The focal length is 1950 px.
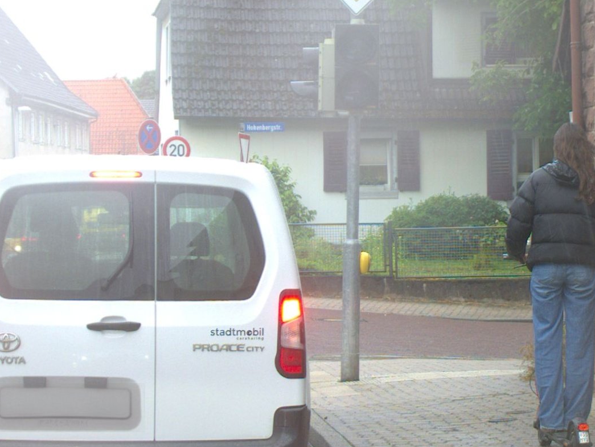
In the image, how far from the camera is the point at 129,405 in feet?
28.7

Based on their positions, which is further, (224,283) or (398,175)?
(398,175)

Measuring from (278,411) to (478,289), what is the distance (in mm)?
22411

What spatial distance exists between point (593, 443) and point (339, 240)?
25.3m

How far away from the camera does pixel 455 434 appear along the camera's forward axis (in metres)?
12.6

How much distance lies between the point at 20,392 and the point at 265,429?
112 cm

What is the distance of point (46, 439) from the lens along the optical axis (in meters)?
8.73

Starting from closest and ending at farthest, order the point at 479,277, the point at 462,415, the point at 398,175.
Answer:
the point at 462,415, the point at 479,277, the point at 398,175

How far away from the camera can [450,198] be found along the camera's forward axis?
39.0 metres

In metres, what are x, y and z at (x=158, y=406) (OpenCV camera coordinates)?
(-0.63, 0.82, 8.78)

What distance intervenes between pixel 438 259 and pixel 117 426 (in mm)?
29329

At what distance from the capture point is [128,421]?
347 inches

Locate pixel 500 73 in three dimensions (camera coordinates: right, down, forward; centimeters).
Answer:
(415, -303, 3993)

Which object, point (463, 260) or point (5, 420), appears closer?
point (5, 420)

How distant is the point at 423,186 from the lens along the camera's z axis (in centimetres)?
4144

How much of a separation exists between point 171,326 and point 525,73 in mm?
31613

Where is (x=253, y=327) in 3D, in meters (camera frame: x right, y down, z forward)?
(-0.20, 0.47, 8.85)

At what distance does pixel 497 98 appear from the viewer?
4172 centimetres

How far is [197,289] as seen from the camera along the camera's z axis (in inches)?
347

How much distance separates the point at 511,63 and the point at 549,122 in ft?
11.0

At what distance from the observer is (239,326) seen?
8832mm

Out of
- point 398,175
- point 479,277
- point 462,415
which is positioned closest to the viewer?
point 462,415
